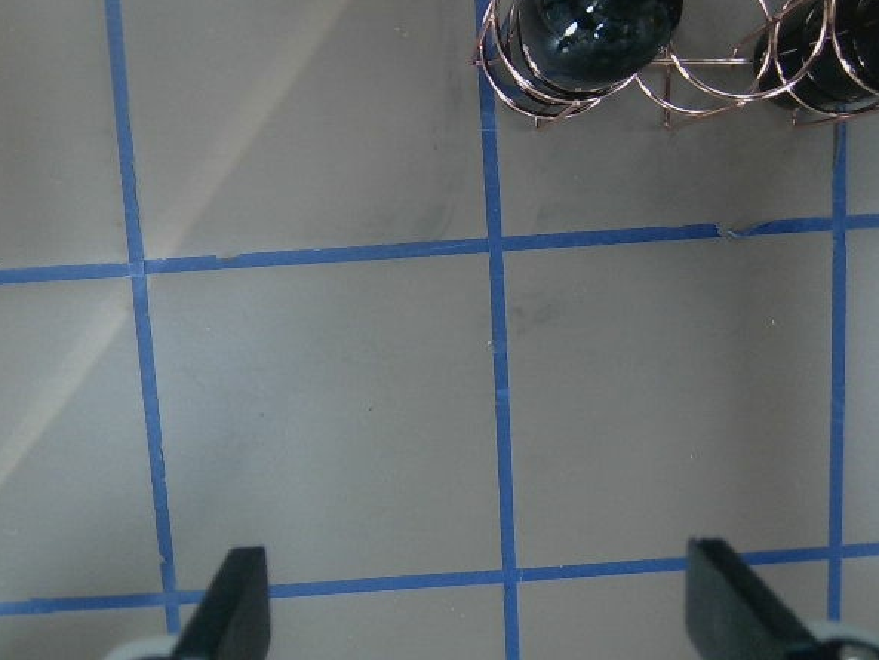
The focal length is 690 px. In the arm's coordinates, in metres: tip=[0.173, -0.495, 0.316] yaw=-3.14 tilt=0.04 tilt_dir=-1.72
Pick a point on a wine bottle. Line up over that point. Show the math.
Wine bottle: at (601, 8)
Where the gripper would land: (438, 362)
Gap right in the picture ≈ 0.064 m
Gap up in the picture ≈ 0.171 m
Picture right, in the arm's axes = (cos(yaw), sin(yaw)) = (cos(-3.14), sin(-3.14)) = (-1.000, -0.002)
Picture up, in the arm's axes = (-sin(yaw), cos(yaw)) = (0.002, -1.000)
Move = gap right × picture right + gap up × picture up = 0.064 × (-1.000, -0.002) + 0.171 × (0.002, -1.000) = (-0.064, -0.171) m
Target = tip + move = (0.173, -0.495) + (-0.064, -0.171) = (0.109, -0.666) m
Length of the move = √((-0.064)² + (-0.171)²) = 0.183 m
Lined up to begin with (within 0.02 m)? 0.183 ≥ 0.02, so no
